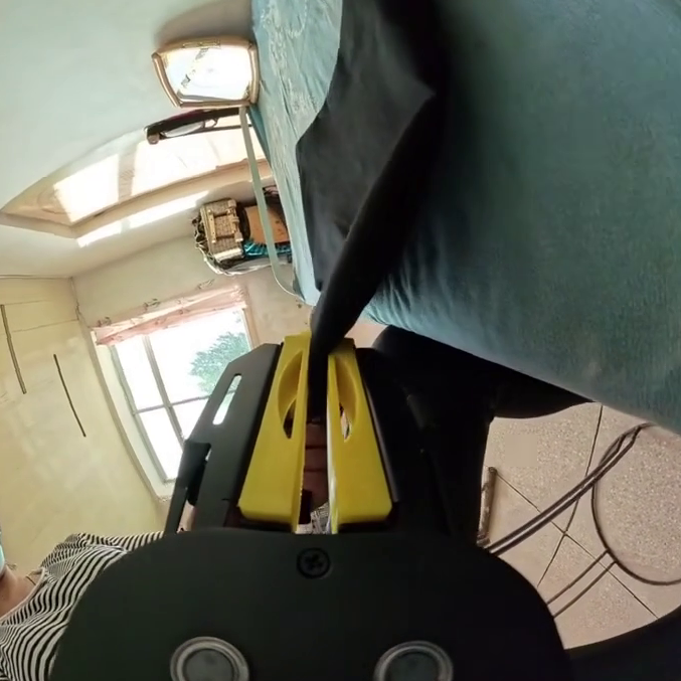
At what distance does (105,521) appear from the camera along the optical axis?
2.606 metres

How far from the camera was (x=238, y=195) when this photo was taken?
2.624 meters

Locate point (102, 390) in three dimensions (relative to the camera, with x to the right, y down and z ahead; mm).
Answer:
(-3770, 794, 3440)

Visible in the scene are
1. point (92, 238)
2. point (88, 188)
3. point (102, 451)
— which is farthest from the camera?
point (102, 451)

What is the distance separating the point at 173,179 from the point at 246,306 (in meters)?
1.948

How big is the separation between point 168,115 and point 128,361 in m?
3.965

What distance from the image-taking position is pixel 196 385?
400.8 cm

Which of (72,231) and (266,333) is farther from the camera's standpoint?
(266,333)

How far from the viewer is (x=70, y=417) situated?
103.55 inches

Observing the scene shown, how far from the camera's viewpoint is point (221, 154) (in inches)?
75.69

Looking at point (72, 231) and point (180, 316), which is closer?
point (72, 231)

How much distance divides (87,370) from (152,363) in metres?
1.087

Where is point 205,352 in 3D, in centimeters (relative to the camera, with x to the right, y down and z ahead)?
(-199.3, 17.5, 387.9)

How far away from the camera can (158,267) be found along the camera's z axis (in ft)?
10.744

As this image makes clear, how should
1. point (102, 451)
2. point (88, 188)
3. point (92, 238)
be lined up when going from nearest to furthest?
point (88, 188) < point (92, 238) < point (102, 451)

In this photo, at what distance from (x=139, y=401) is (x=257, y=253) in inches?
130.34

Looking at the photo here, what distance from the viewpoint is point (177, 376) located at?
12.827 feet

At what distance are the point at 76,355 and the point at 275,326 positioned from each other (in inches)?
121.45

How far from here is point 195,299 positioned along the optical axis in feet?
11.344

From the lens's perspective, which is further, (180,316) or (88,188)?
(180,316)

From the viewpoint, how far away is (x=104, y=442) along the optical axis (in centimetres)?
318.0

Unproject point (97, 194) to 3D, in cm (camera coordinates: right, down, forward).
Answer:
(-208.1, -129.6, 167.9)

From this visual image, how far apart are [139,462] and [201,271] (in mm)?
3466
